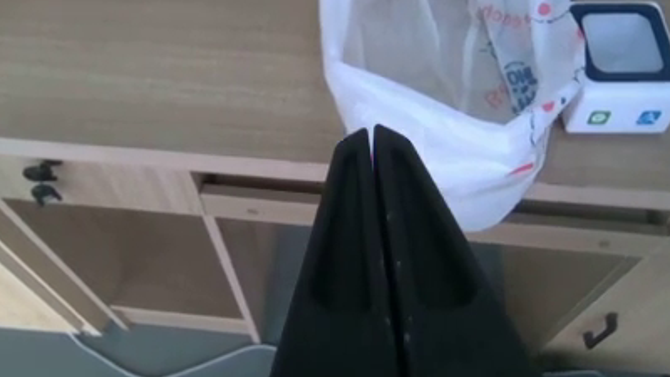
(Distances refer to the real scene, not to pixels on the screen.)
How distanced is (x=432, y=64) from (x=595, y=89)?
0.100 metres

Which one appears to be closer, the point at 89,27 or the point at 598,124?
the point at 598,124

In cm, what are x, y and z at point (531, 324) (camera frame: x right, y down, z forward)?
(23.8, 16.4, 68.4)

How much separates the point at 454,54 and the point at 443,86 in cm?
3.7

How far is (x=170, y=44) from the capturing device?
39.9 cm

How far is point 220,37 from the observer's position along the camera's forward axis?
0.403 meters

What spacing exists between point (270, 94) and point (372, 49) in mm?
76

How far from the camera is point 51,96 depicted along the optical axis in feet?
1.216

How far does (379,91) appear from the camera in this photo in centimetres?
29.8

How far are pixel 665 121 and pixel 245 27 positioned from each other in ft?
0.959

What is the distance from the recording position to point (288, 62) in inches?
15.41

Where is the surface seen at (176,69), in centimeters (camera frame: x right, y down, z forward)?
(-11.3, -8.5, 38.6)

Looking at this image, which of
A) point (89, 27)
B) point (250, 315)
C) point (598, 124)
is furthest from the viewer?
point (250, 315)

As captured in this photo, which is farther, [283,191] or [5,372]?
[5,372]

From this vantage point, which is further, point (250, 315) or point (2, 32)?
point (250, 315)

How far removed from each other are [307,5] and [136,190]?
193mm

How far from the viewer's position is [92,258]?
65.2cm

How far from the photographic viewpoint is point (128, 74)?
382mm

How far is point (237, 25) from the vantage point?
0.410 m

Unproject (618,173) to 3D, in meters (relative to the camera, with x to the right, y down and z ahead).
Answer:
(0.176, -0.010, 0.349)

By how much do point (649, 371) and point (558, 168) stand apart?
0.474 m

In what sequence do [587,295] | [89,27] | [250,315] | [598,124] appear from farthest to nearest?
1. [250,315]
2. [587,295]
3. [89,27]
4. [598,124]

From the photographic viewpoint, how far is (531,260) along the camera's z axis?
0.687m
